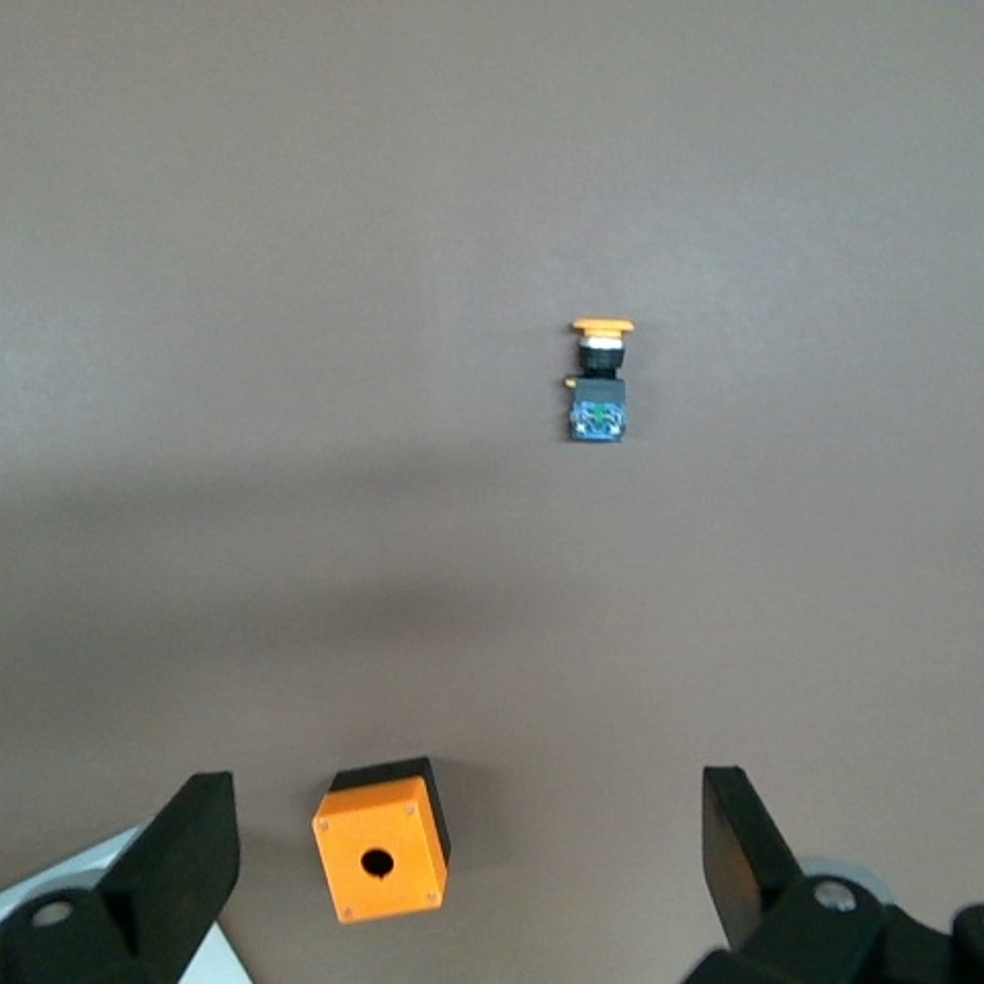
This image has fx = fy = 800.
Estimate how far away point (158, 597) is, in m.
0.561
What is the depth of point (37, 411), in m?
0.541
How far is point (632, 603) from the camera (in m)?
0.552
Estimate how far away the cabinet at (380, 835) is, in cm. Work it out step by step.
Actual span ≈ 9.8 cm
Endpoints: (367, 768), (396, 915)
Span in pixels = √((396 − 367)² + (915 − 768)²) = 150 px
Depth = focal length × actual span ÷ span in pixels = 800 × 9.8 ÷ 150 = 52.3 cm
